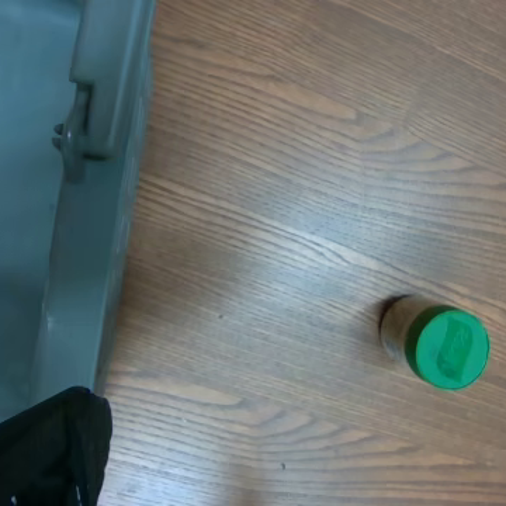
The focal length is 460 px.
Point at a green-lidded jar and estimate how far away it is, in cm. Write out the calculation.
Pixel: (433, 335)
Endpoints: (383, 315), (485, 366)
Span in pixels = sqrt((485 - 383)**2 + (366 - 315)**2) = 114 px
Actual span ~ 9.8 cm
Distance from the camera = focal length * actual span / span in pixels = 460 * 9.8 / 114 = 39.5 cm
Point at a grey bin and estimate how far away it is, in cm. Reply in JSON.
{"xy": [2, 210], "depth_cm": 35.9}
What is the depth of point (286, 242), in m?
0.417
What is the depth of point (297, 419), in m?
0.428
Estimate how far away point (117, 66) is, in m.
0.119
